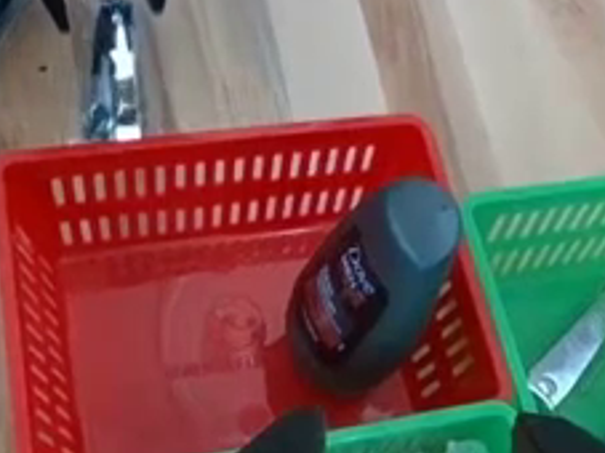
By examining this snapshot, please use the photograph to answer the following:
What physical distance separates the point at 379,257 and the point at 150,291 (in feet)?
0.40

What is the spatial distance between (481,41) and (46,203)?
8.67 inches

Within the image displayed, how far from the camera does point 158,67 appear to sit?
1.242 feet

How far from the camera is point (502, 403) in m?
0.27

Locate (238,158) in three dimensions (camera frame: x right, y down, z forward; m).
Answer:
(-0.022, -0.024, 0.311)

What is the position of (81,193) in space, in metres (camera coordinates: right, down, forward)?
(-0.077, -0.011, 0.305)

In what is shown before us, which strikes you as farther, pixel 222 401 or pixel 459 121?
pixel 459 121

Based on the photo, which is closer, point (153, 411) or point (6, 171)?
point (6, 171)

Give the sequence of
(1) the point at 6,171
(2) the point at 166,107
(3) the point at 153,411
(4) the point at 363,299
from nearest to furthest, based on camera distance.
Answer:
(4) the point at 363,299
(1) the point at 6,171
(3) the point at 153,411
(2) the point at 166,107

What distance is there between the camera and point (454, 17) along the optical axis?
1.370 ft

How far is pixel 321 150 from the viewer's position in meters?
0.32

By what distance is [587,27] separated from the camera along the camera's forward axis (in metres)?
0.43

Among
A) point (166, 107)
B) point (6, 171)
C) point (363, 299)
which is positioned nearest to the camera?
point (363, 299)

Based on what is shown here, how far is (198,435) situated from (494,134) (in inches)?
7.46

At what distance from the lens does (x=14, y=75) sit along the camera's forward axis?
0.36 m

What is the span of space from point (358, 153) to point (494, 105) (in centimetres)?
10.4

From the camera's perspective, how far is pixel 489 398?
0.28 m

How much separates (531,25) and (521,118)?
0.186 feet

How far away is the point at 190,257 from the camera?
33.9cm

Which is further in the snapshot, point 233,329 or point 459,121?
point 459,121

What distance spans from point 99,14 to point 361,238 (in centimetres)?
19.6

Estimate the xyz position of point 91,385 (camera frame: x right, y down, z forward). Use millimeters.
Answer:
(-76, 57, 310)

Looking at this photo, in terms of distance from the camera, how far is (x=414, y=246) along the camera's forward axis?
0.23 m
